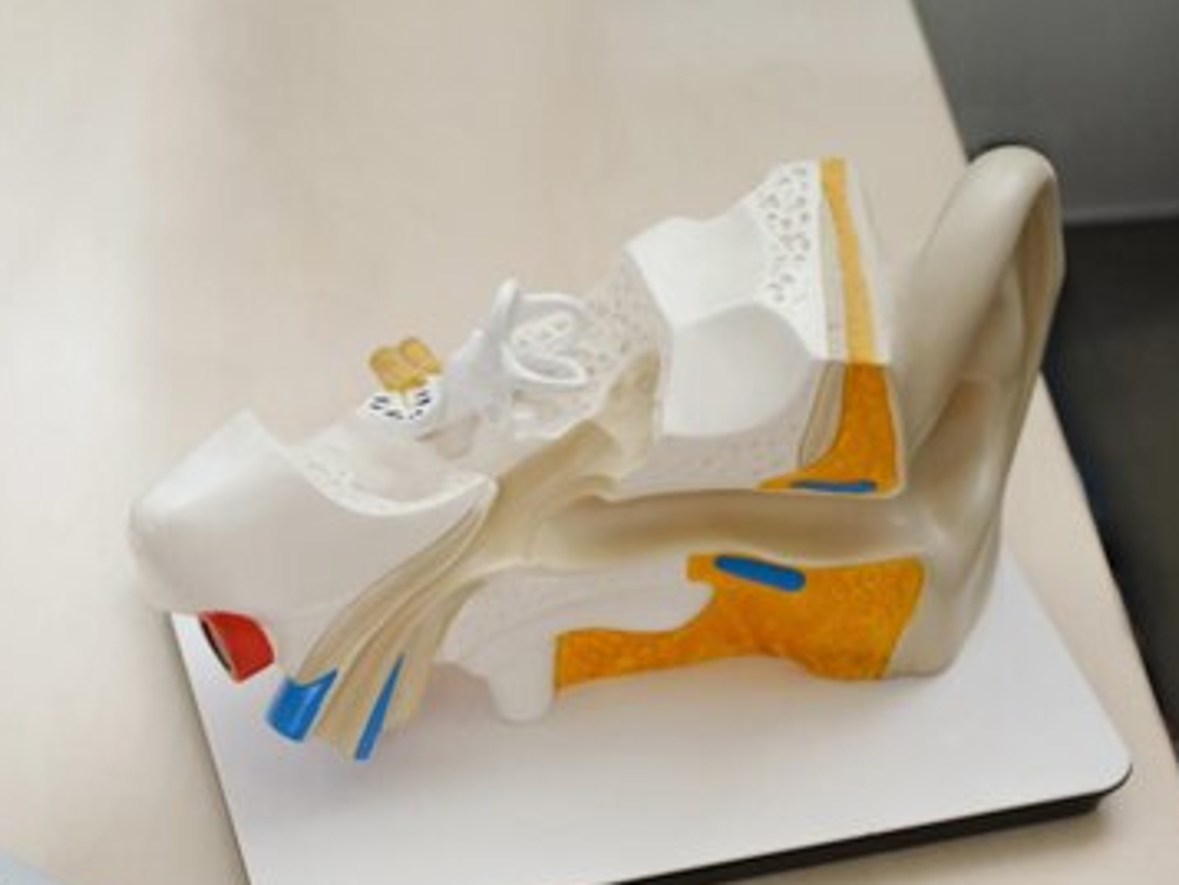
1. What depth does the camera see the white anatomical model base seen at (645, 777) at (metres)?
1.243m
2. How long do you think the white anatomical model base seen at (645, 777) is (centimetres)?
29.0cm
